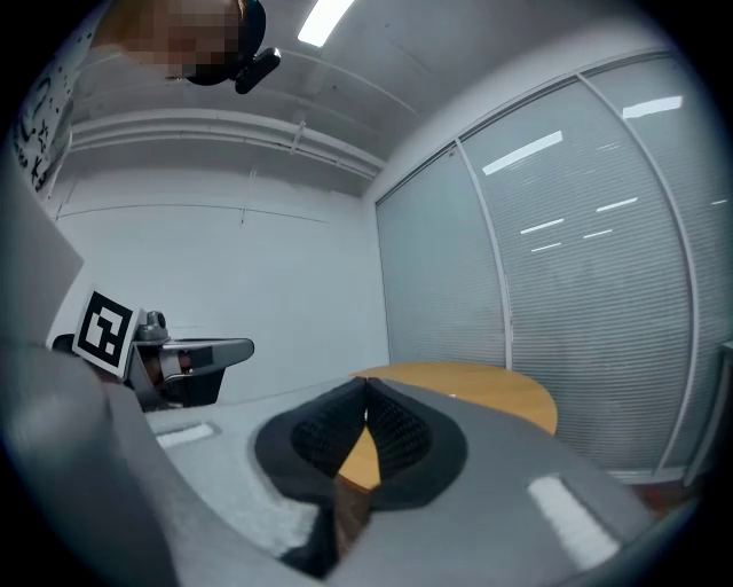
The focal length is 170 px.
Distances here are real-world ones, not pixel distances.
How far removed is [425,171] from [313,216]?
4.154 feet

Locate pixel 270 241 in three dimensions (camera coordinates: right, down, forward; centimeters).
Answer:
(-94.0, -50.2, 152.2)

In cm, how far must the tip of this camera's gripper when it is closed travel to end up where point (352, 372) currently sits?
179.2

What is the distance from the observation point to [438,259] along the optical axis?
4.208 feet

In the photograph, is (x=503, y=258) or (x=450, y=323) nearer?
(x=503, y=258)

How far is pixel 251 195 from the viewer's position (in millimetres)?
1473

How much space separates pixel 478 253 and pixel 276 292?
5.411ft

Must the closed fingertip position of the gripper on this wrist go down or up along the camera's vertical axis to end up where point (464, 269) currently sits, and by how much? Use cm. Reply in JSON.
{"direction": "up", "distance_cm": 21.1}

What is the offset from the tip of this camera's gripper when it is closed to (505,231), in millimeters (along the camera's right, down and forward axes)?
(851, -430, 750)

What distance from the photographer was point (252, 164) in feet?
4.954

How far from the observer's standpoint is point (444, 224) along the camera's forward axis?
122.9 cm

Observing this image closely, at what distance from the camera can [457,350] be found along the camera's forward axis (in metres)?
1.109

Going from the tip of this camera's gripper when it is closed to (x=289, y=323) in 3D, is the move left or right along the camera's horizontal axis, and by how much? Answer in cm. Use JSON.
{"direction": "left", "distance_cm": 70.6}

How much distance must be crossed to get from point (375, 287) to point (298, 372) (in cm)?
115.9

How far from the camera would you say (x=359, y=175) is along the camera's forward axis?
231.0cm

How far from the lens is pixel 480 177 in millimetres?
958

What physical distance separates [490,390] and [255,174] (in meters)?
2.659

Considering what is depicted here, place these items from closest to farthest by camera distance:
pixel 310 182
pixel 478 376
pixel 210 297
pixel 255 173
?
pixel 478 376 → pixel 210 297 → pixel 255 173 → pixel 310 182

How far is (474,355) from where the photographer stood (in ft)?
3.292

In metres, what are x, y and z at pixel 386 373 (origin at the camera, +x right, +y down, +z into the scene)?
(0.118, 0.494, 1.002)

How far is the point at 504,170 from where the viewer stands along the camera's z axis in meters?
0.810

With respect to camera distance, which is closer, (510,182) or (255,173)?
(510,182)

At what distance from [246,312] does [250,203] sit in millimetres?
1104

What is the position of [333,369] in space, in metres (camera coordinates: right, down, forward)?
(-0.332, 0.763, 1.615)

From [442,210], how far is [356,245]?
43.56 inches

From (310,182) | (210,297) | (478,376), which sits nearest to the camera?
(478,376)

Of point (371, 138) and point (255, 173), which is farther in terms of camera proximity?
point (371, 138)
